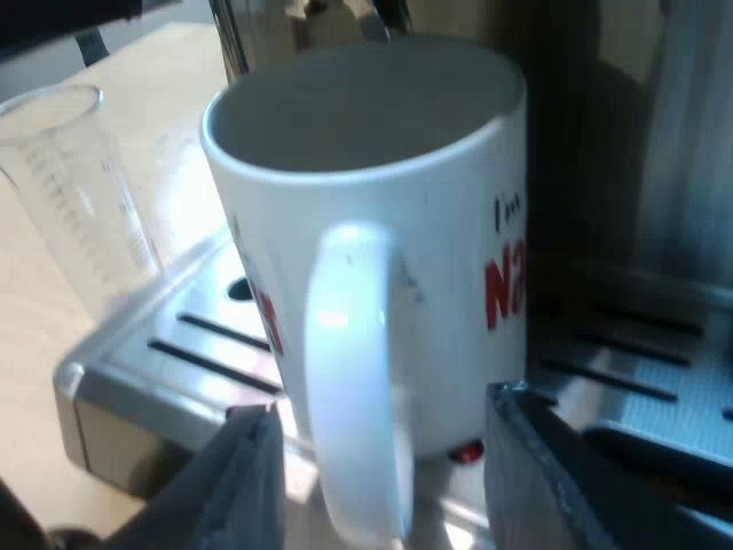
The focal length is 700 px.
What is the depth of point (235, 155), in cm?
17.5
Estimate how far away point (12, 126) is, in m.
0.31
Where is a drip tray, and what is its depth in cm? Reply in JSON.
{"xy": [632, 367], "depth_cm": 22.1}
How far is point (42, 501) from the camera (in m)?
0.28
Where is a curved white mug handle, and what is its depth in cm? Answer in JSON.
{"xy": [364, 458], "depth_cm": 13.1}
